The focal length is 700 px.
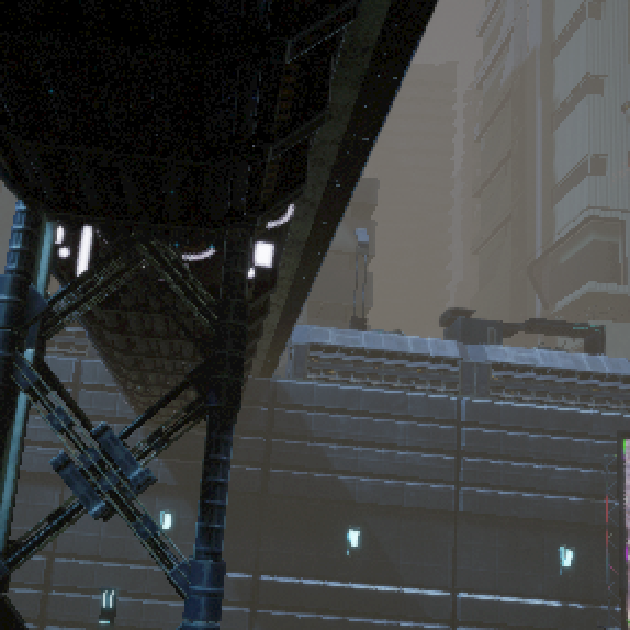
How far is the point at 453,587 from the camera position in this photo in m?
21.1

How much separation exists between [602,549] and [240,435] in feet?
38.6

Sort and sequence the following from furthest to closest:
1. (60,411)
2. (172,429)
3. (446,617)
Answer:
(446,617) → (172,429) → (60,411)

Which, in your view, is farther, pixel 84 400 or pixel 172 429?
pixel 84 400

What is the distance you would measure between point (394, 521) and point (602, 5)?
46537mm

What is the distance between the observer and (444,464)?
21.9 m

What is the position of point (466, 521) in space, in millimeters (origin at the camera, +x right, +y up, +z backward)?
(4590, -6480, -21644)

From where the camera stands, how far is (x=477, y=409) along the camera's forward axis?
22.6 meters

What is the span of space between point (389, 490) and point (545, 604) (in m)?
5.71

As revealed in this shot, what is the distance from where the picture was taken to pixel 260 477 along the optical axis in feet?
68.4

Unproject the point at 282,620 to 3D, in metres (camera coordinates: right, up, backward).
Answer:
(-1.00, -8.98, -19.67)

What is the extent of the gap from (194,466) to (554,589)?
11.6 metres

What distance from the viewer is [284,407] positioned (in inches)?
860

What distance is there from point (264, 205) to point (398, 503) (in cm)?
1576

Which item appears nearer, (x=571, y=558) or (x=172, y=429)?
(x=172, y=429)

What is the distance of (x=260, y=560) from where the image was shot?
20288 millimetres

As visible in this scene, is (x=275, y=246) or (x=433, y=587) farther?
(x=433, y=587)

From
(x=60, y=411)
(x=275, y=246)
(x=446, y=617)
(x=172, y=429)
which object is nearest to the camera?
(x=60, y=411)

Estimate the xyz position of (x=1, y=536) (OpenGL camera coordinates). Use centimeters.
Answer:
(-374, -266, -781)

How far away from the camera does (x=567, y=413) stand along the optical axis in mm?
23018

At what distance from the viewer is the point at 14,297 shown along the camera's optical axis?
784 cm

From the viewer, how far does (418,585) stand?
21.0 meters

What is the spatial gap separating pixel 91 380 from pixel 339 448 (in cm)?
792
